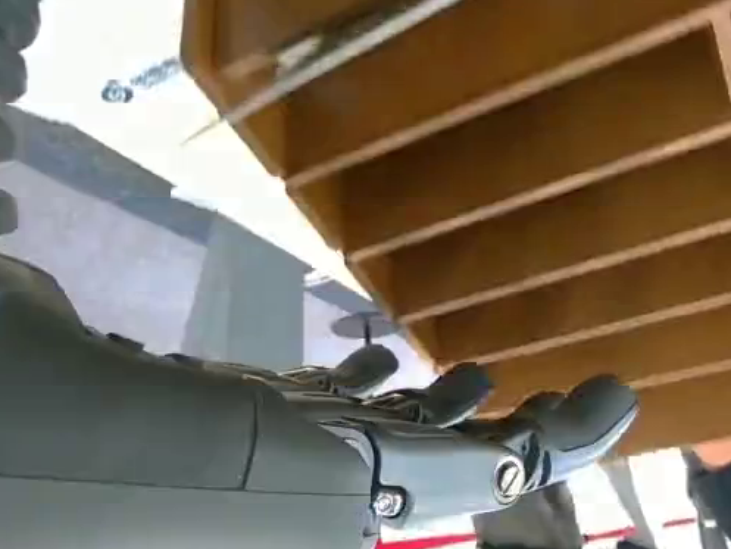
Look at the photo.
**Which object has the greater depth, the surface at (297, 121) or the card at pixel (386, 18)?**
surface at (297, 121)

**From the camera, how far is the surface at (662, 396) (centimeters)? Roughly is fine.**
20

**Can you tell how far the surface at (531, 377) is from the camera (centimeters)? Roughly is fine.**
20

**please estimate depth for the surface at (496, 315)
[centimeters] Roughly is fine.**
19

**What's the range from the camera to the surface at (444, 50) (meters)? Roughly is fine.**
0.14

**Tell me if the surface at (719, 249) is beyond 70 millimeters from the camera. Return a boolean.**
True

